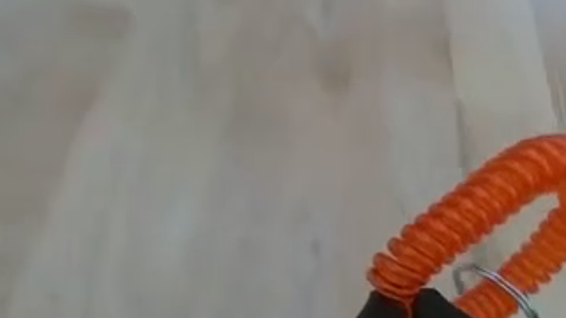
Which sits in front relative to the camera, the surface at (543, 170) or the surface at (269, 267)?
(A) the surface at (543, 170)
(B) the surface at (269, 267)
A
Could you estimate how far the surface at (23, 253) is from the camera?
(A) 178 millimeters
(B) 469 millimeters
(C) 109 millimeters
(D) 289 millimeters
A
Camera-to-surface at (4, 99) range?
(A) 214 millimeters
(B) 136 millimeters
A
